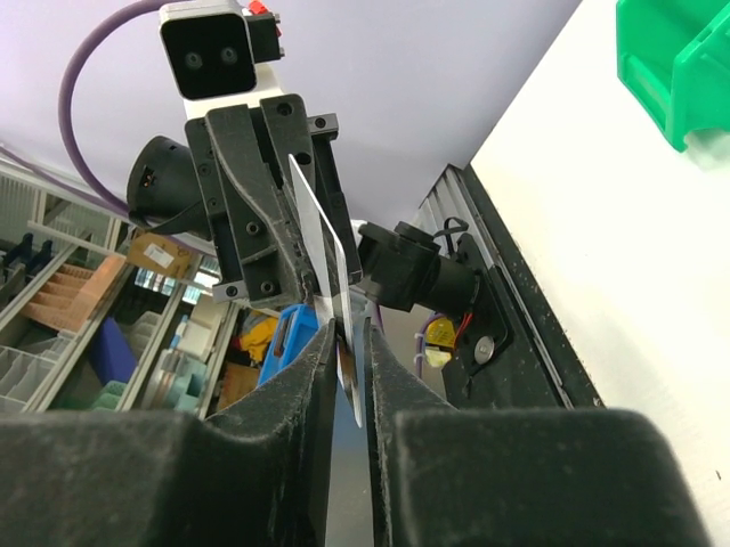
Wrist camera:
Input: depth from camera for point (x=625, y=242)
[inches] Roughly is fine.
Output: Maybe 14 in.
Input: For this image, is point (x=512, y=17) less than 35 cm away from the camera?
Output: No
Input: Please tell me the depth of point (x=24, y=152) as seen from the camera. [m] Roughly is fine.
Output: Point (x=24, y=152) sits about 0.71 m away.
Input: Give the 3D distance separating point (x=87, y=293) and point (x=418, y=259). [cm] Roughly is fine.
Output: The distance is about 234 cm.
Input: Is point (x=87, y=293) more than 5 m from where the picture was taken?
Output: No
